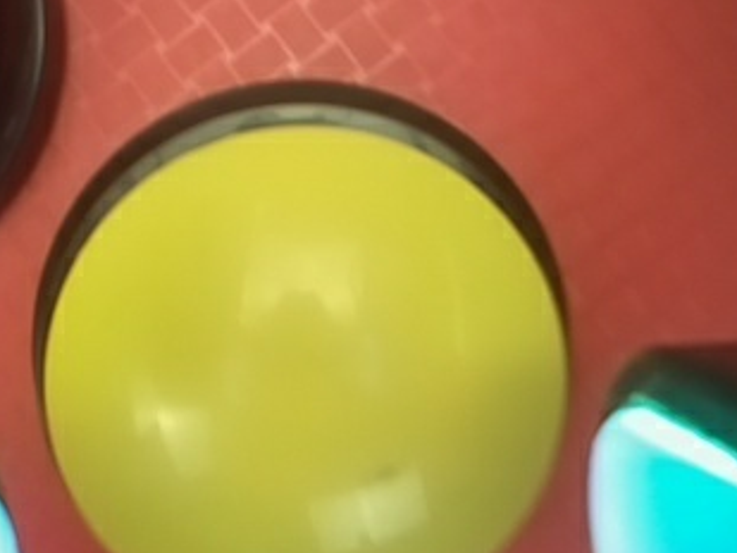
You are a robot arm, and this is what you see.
Question: How far from the camera would you say the surface at 466,230 is?
[1] 6.3 centimeters [2] 10.5 centimeters
Answer: 2

Question: Find which of the surface at 654,277 and the surface at 368,179 lies farther from the camera.
[1] the surface at 654,277 [2] the surface at 368,179
Answer: 1

Question: Could you figure out which of the surface at 576,261 and the surface at 160,437 is farther away?
[1] the surface at 160,437 [2] the surface at 576,261
Answer: 2

Question: Of the surface at 444,518 and the surface at 94,39, which one is farther from the camera?
[1] the surface at 444,518 [2] the surface at 94,39
Answer: 2

